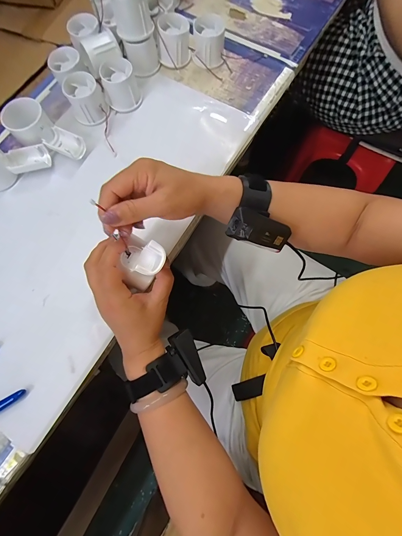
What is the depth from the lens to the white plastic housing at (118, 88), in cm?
42.7
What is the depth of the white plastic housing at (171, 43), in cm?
44.0
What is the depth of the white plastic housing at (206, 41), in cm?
44.4
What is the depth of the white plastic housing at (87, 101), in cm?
42.2
